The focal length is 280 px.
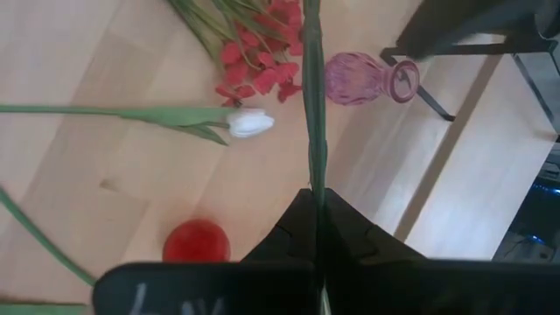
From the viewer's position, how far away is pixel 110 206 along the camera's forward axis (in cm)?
26.5

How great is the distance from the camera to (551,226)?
241.0cm

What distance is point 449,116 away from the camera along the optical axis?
488 mm

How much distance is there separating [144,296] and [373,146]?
41.5 cm

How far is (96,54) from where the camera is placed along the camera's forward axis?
0.23m

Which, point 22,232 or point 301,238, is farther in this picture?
point 22,232

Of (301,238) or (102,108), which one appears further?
(102,108)

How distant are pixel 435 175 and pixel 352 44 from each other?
0.19 meters

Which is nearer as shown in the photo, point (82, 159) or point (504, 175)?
point (82, 159)

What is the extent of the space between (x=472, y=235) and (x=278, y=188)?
0.752 ft

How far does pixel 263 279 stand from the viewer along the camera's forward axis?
0.109 ft

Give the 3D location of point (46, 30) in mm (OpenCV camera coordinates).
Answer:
(-173, -94, 210)

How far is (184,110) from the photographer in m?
0.26

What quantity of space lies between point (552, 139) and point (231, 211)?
41.1 cm

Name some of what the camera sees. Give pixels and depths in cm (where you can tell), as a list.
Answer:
- pink glass vase (367, 79)
- single green flower stem (312, 104): 9.5 cm

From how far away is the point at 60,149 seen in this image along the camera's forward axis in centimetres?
23.3

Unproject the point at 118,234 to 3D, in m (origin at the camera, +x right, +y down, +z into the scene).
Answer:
(-0.156, 0.077, 0.275)

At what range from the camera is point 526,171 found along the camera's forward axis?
1.136 feet
